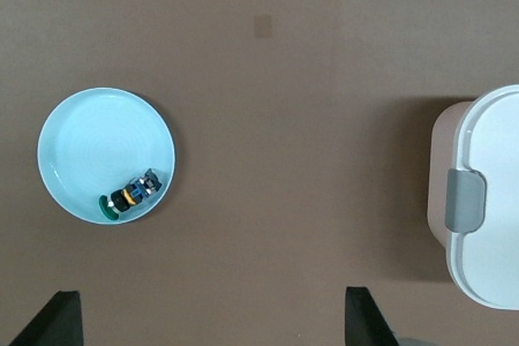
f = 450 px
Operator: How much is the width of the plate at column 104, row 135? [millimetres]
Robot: 184 mm
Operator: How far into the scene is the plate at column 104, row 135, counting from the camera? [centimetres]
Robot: 60.6 cm
